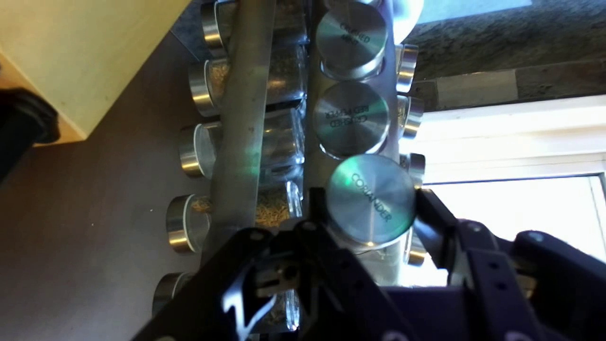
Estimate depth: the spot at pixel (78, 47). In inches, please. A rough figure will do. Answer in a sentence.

The camera is 6 inches from the spot at pixel (78, 47).

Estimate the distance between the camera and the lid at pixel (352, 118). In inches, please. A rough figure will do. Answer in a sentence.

That's 7 inches.

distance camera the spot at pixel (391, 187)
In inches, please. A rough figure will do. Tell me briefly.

Close to 6 inches.

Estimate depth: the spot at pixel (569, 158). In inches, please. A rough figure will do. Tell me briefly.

18 inches or so.

